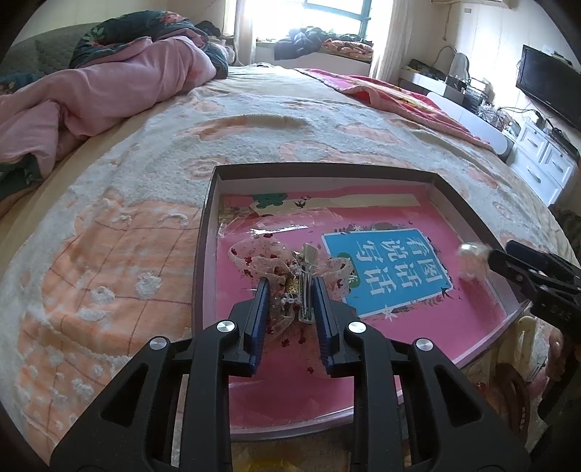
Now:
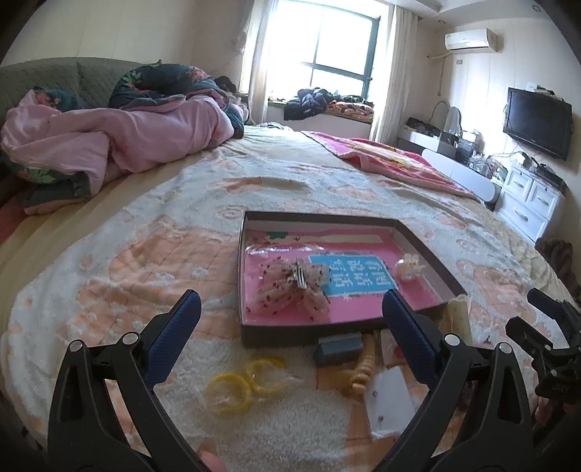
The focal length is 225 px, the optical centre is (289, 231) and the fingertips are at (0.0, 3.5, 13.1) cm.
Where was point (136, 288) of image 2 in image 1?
[66, 325]
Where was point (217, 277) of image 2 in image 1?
[173, 292]
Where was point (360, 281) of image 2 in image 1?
[405, 281]
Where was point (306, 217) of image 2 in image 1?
[311, 169]
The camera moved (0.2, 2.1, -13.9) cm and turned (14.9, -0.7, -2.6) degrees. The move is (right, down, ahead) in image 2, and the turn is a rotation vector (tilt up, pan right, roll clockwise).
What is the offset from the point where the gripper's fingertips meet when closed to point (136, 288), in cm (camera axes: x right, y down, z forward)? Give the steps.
In image 1: (66, 325)
Lens distortion: too large to triangulate
Depth by eye ≈ 21.8 cm
Right of the camera ≈ -18.5 cm
Down from the camera ≈ 6.9 cm
From the fingertips = (right, down, depth) − fingertips = (-18.5, 6.9, 21.8) − (0.0, 3.5, 13.1) = (-18.5, 3.4, 8.7) cm
Would the fingertips close on that exact spot? no
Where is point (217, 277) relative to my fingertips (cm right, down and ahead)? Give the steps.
In image 1: (173, 292)
Lens distortion: large, but it mostly cancels out here
Without the rotation = (173, 292) rotated by (-14.9, 0.7, 2.6) degrees = (160, 354)
Disparity in y = 354 − 277 = 77 px
Pixels from centre = 354 − 231 = 123 px
Depth = (focal length × move down − pixels from centre × move ahead) ÷ disparity = (225 × 2.1 − 123 × (-13.9)) ÷ 77 = (472.5 − (-1709.7)) ÷ 77 = 2182.2 ÷ 77 = 28.3 cm
Right of the camera ≈ -9.6 cm
Down from the camera ≈ 6.1 cm
From the fingertips = (right, down, depth) − fingertips = (-9.6, 6.1, 28.3) − (0.0, 3.5, 13.1) = (-9.6, 2.6, 15.2) cm
Would the fingertips close on that exact spot? no
